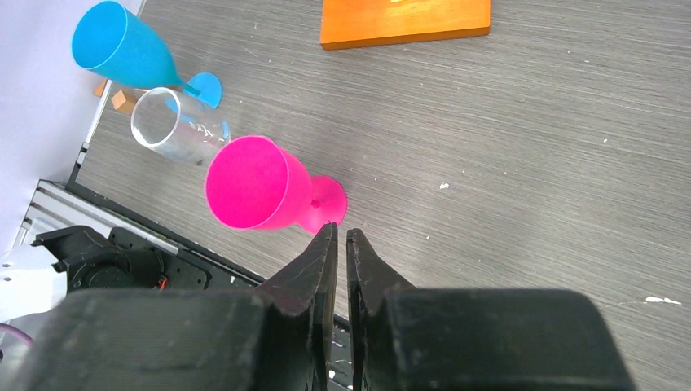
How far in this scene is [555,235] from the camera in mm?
369

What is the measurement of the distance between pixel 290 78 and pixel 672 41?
1.434ft

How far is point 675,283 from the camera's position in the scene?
333 mm

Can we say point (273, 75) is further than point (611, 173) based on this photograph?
Yes

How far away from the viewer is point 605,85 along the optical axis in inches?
14.71

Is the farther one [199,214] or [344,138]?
[199,214]

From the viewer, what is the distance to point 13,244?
2.042 feet

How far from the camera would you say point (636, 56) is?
369 millimetres

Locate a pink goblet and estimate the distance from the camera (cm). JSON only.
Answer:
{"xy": [248, 183], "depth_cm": 34.8}

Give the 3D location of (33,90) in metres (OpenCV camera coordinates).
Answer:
(-0.520, -0.177, 0.578)

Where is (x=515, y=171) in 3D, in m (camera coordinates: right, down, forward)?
(0.186, -0.028, 0.390)

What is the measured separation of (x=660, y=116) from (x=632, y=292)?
0.179 meters

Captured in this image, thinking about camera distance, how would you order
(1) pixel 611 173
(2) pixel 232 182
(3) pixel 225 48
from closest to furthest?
(2) pixel 232 182
(1) pixel 611 173
(3) pixel 225 48

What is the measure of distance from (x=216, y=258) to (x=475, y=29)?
45.0cm

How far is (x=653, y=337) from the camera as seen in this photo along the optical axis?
0.333 metres

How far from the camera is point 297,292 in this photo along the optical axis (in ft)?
0.264

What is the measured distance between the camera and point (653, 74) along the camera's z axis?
1.186 ft

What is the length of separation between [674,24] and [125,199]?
747 millimetres
